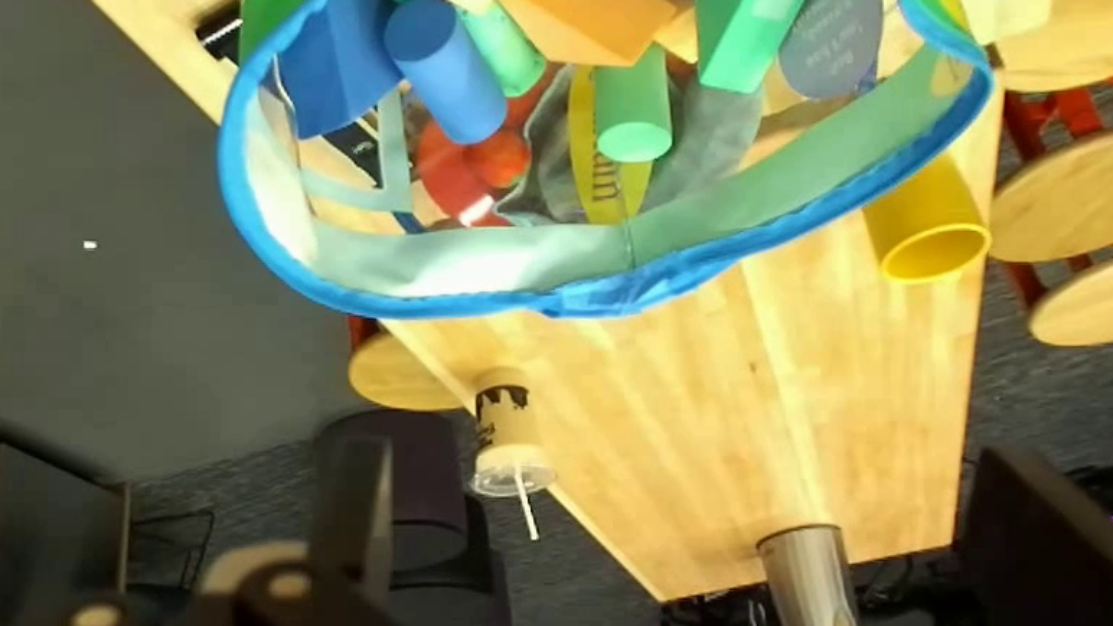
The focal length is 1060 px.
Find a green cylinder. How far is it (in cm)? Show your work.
Position in the image: (630, 87)
Edge pixels: (594, 108), (670, 101)
Size in the image = √((670 - 594)² + (108 - 101)²) = 76 px
Actual size ≈ 4.0 cm
Distance = focal length · actual size / size in the image = 1060 · 4.0 / 76 = 55.8 cm
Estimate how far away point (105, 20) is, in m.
2.045
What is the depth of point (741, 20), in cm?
49.9
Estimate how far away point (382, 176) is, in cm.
56.4
